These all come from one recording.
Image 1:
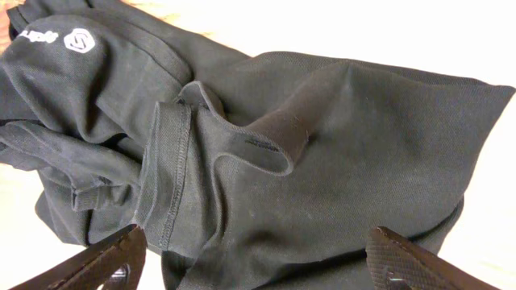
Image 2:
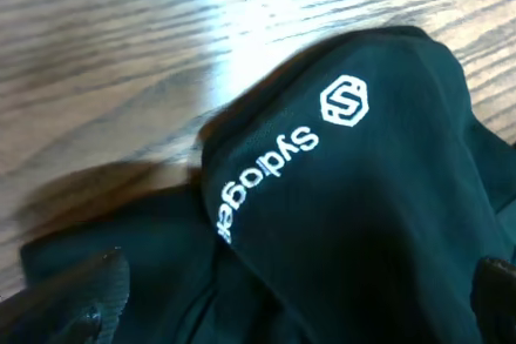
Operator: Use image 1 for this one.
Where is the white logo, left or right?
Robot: Left.
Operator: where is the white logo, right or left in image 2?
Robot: Right.
